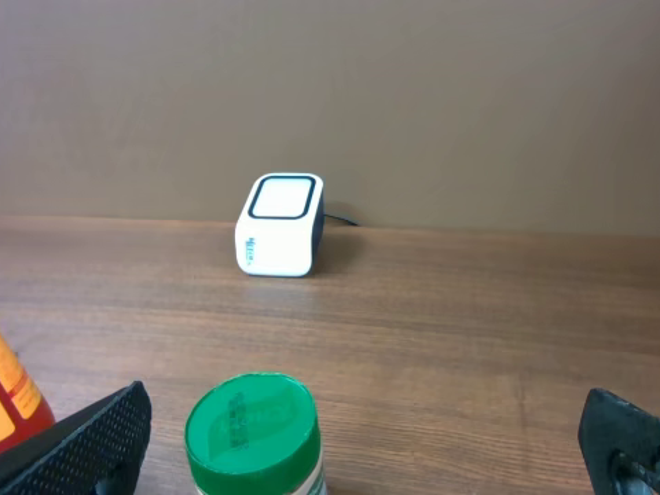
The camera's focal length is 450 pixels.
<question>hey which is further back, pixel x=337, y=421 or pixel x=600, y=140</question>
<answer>The farther one is pixel x=600, y=140.</answer>
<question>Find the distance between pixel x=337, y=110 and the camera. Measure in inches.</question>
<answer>Its depth is about 22.8 inches.</answer>
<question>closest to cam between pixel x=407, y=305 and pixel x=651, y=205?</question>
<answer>It's pixel x=407, y=305.</answer>
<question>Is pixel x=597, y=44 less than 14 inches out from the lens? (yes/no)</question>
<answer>No.</answer>
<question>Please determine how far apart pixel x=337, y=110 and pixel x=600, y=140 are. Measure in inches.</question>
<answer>My estimate is 13.0 inches.</answer>
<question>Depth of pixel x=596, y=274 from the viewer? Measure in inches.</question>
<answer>19.2 inches, roughly.</answer>
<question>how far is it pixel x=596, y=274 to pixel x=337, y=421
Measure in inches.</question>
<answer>That's roughly 13.9 inches.</answer>
